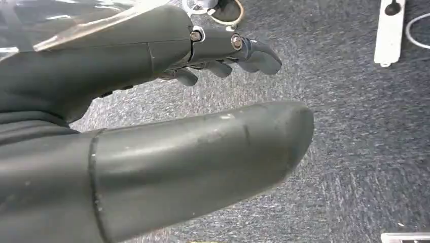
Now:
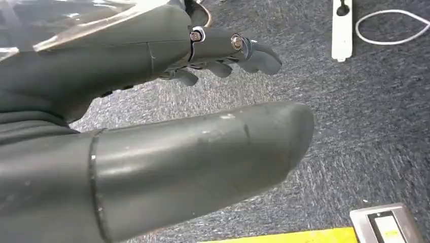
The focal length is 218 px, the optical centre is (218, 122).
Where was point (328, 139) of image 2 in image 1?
[362, 152]
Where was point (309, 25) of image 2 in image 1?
[351, 24]
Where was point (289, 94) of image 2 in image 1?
[322, 98]
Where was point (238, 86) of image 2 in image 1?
[267, 86]
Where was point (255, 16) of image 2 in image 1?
[290, 12]
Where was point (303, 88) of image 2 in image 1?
[338, 93]
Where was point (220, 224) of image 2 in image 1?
[236, 227]
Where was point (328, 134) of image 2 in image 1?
[362, 146]
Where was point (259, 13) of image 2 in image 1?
[295, 9]
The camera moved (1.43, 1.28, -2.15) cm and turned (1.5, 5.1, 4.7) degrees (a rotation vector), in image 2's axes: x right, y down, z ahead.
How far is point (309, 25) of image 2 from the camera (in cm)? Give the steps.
Match in image 1: (351, 24)
Lens distortion: small
With the camera's turn undone = (351, 24) rotated by (-1.5, -5.1, -4.7) degrees = (317, 26)
Shift in x = 317 - 309 = 8 px, too small to triangulate
Estimated depth ~ 68.1 cm
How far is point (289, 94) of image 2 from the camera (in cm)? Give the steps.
Match in image 1: (322, 98)
Lens distortion: small
With the camera's turn undone = (322, 98) rotated by (-1.5, -5.1, -4.7) degrees = (297, 97)
Shift in x = 297 - 289 = 8 px, too small to triangulate
Estimated depth ~ 62.5 cm
